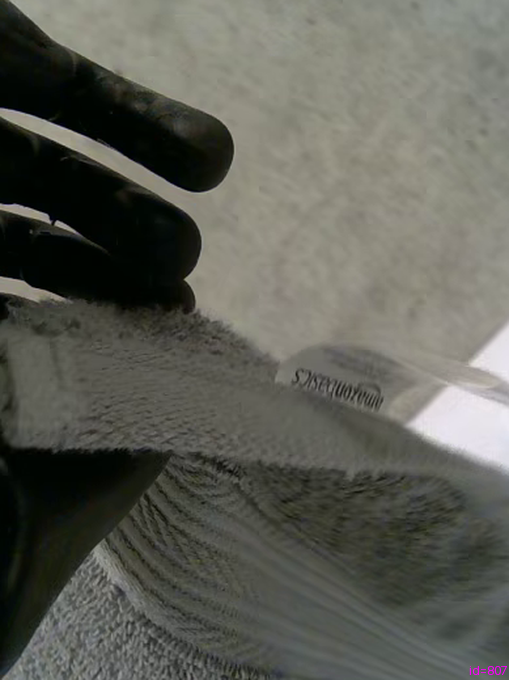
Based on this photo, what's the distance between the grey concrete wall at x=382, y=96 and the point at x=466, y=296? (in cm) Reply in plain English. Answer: roughly 28.7 cm
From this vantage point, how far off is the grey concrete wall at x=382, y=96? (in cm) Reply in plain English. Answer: I'd estimate 64.6 cm.
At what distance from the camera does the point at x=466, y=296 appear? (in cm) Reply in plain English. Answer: 70.7 cm or so.
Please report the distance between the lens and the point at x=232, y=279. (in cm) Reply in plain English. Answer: About 67.3 cm.
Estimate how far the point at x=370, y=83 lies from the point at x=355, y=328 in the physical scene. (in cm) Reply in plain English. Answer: ~31.5 cm
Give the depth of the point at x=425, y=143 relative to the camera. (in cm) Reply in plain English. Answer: It's roughly 66.2 cm from the lens.
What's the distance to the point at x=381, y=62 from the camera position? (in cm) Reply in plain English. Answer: The point at x=381, y=62 sits about 63.8 cm away.
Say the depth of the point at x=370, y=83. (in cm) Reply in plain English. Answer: Looks like 64.2 cm.
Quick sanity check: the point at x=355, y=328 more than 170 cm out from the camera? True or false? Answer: False.
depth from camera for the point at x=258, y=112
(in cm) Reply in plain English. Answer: Looks like 63.6 cm.
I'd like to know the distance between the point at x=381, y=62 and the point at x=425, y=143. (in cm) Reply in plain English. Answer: Best guess: 11.7 cm.
